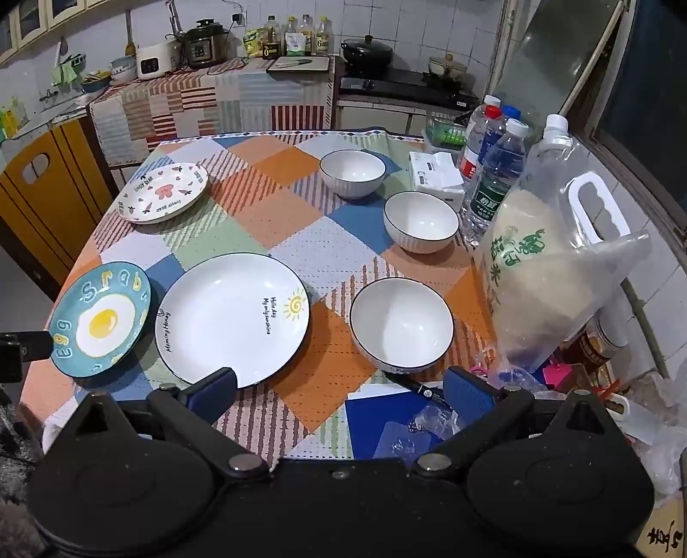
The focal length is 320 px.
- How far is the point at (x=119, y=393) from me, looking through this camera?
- 32.6 centimeters
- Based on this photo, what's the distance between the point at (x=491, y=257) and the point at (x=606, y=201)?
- 16.9 centimeters
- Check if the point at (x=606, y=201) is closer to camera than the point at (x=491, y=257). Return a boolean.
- true
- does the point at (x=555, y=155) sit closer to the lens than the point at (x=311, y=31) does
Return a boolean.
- true
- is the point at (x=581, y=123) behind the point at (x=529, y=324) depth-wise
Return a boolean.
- true
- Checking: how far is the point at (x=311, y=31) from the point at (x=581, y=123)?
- 137.0 centimeters
